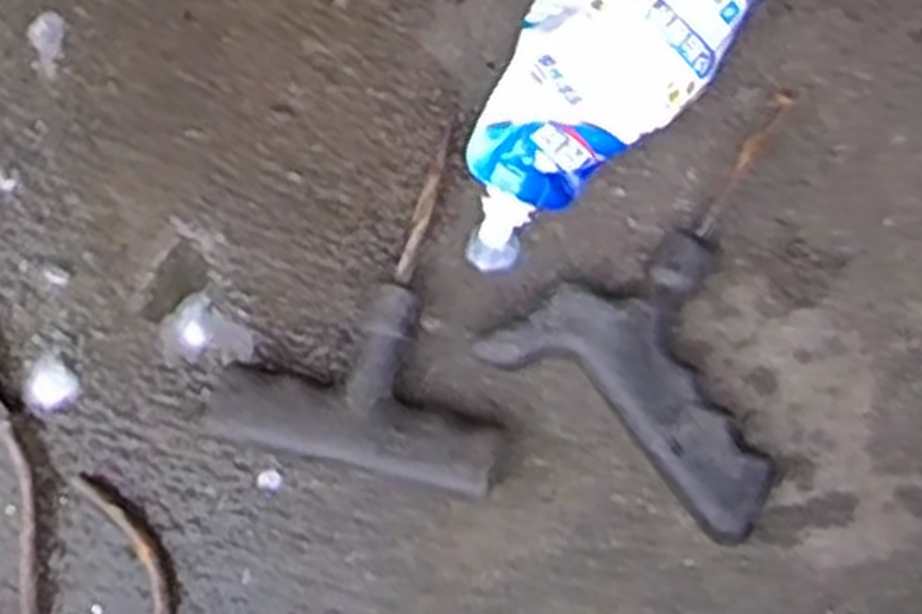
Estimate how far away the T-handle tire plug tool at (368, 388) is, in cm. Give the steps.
Edges: (451, 125), (451, 493)
Actual span parallel to the image plane ≈ 13.1 cm
Apparent span = 493 - 125 = 368 px
Focal length ≈ 1150 px
Depth = focal length × actual span / apparent span = 1150 × 13.1 / 368 = 40.9 cm
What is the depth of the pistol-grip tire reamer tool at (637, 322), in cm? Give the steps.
Edges: (754, 127), (751, 531)
Actual span parallel to the image plane ≈ 14.0 cm
Apparent span = √((754 - 751)² + (531 - 127)²) = 404 px
Depth = focal length × actual span / apparent span = 1150 × 14.0 / 404 = 39.9 cm
